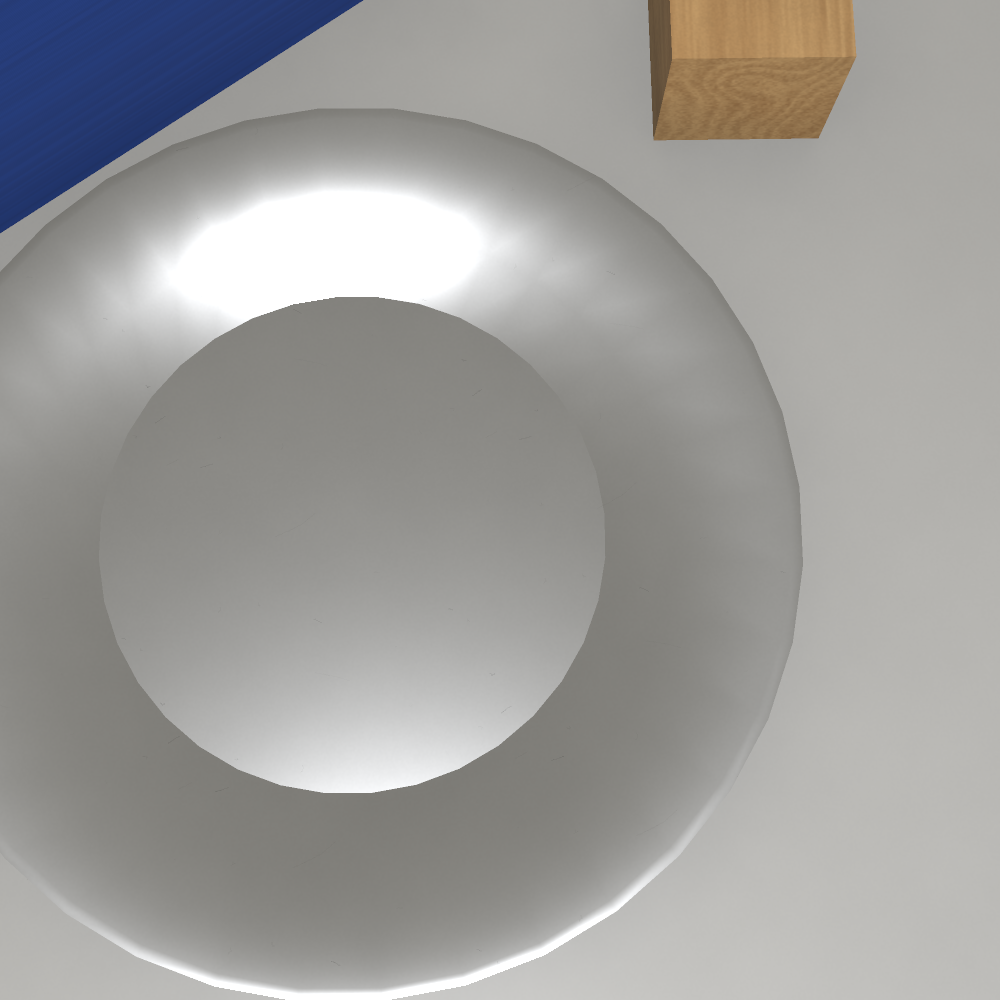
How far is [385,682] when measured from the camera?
0.395 metres

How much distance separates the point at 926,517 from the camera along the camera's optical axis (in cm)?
40.9

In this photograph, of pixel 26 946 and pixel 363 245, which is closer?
pixel 26 946

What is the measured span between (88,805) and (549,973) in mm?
121

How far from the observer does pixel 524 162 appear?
413 mm

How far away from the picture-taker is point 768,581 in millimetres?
390

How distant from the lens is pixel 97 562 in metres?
0.401

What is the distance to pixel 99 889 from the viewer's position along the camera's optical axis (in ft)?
1.223

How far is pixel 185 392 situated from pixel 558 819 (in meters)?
0.148

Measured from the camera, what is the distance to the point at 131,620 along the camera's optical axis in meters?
0.398

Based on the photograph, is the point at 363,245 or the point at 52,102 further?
the point at 363,245

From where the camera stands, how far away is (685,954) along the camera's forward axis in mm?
385

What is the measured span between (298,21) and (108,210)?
0.249 ft

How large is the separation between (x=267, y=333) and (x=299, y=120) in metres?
0.058

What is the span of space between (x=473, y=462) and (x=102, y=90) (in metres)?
0.135

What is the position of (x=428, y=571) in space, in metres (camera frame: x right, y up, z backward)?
(-0.019, -0.019, -0.401)

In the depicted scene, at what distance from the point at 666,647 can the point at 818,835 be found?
0.061 metres

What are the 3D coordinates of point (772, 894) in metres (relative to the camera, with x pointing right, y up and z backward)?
(0.068, -0.099, -0.388)

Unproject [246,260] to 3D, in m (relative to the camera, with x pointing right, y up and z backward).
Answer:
(-0.068, 0.064, -0.414)

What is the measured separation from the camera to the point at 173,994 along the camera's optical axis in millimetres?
382
